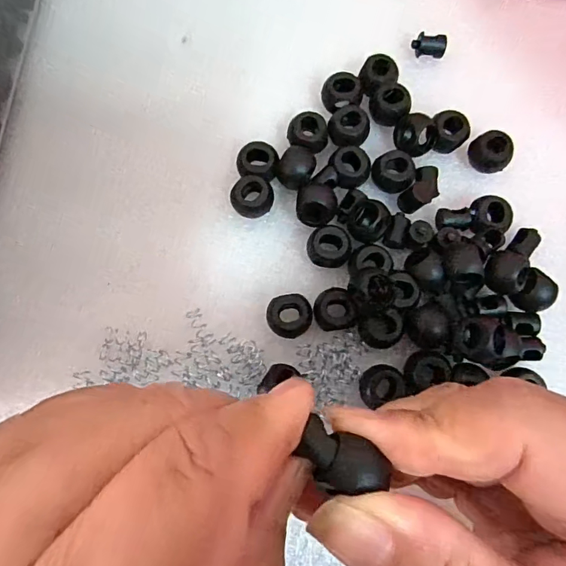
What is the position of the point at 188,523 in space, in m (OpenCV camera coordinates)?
(-0.015, 0.038, 0.071)

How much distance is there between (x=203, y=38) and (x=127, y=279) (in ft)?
0.399

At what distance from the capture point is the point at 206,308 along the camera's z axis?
186 millimetres

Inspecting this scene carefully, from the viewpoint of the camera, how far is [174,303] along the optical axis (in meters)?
0.187

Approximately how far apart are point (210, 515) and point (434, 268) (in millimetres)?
134

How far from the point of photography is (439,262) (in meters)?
0.176

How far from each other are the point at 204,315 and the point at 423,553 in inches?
4.68

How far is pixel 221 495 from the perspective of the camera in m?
0.075

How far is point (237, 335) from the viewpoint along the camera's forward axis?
184mm

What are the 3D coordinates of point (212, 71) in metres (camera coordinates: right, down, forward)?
(-0.034, -0.100, 0.213)

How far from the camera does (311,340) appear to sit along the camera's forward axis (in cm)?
18.3

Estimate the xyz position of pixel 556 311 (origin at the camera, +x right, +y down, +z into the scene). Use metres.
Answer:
(0.116, 0.012, 0.190)

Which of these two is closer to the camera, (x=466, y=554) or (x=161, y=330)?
(x=466, y=554)

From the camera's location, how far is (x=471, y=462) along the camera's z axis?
9.3 cm

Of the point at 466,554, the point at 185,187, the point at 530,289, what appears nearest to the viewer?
the point at 466,554

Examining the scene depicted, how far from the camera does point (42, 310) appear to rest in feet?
0.603

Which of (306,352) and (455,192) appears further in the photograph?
(455,192)

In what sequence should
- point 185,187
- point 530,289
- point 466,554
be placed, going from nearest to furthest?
point 466,554, point 530,289, point 185,187

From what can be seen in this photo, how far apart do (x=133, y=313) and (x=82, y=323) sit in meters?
0.021

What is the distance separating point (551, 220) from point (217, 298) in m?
0.150

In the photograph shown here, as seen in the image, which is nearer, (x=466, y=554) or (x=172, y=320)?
(x=466, y=554)

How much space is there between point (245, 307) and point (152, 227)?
0.054 meters

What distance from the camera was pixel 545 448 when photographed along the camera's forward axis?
0.089 meters
